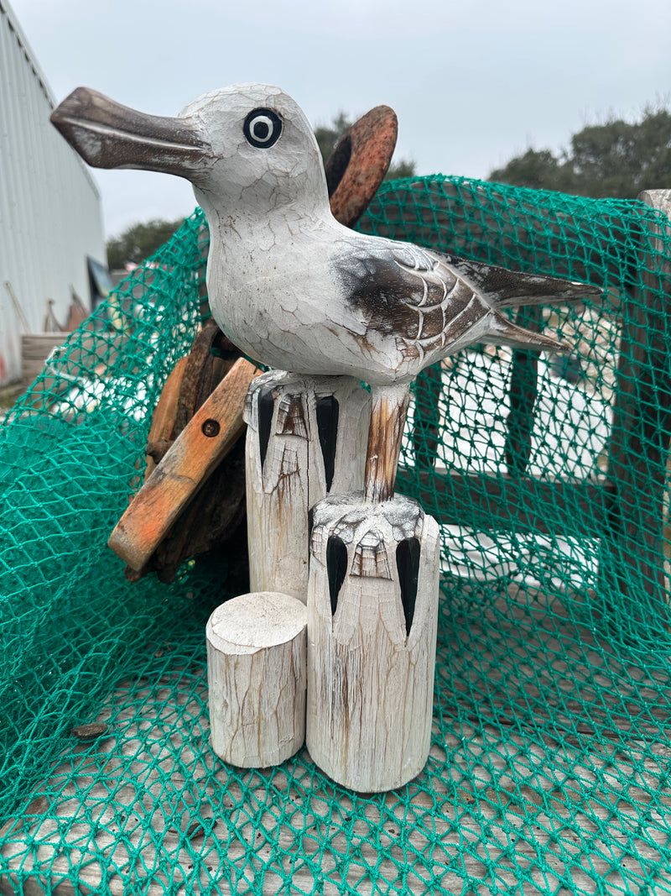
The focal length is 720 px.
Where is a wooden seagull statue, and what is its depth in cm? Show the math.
Position in the image: (310, 254)
Endpoints: (78, 88), (565, 348)
Apparent size = sqrt((565 - 78)^2 + (348 - 88)^2) = 552 px
Actual size ≈ 32.7 cm
Distance from the camera = focal length * actual size / apparent size = 720 * 32.7 / 552 = 42.7 cm
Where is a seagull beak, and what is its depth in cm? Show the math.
Position in the image: (130, 135)
Endpoints: (51, 114), (210, 160)
Apparent size = sqrt((210 - 51)^2 + (160 - 114)^2) = 166 px
Actual size ≈ 8.6 cm
Distance from the camera = focal length * actual size / apparent size = 720 * 8.6 / 166 = 37.3 cm
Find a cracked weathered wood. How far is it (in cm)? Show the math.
Position in the image: (371, 640)
Endpoints: (367, 790), (373, 505)
Apparent size = sqrt((373 - 367)^2 + (790 - 505)^2) = 285 px
Actual size ≈ 17.3 cm
Distance from the camera = focal length * actual size / apparent size = 720 * 17.3 / 285 = 43.7 cm
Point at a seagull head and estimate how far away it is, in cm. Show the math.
Position in the image: (210, 148)
Endpoints: (51, 118), (322, 166)
Apparent size = sqrt((322 - 51)^2 + (166 - 118)^2) = 275 px
Actual size ≈ 15.1 cm
Distance from the camera = focal length * actual size / apparent size = 720 * 15.1 / 275 = 39.5 cm
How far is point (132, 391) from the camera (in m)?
0.610
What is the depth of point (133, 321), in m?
0.625
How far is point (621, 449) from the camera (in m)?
0.665
